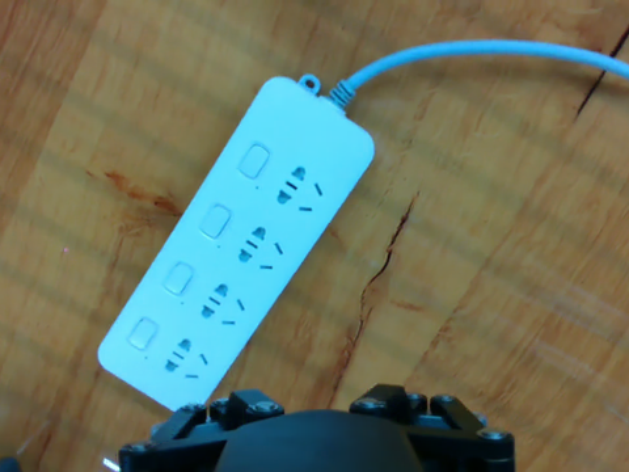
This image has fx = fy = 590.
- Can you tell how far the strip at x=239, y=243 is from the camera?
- 35.3 cm
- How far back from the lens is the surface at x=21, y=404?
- 40.4 cm
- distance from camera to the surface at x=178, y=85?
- 36.5 cm
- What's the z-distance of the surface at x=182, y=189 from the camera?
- 37.6 cm
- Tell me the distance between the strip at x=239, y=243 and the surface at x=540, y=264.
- 19.2 cm
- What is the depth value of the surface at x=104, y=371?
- 39.9 cm
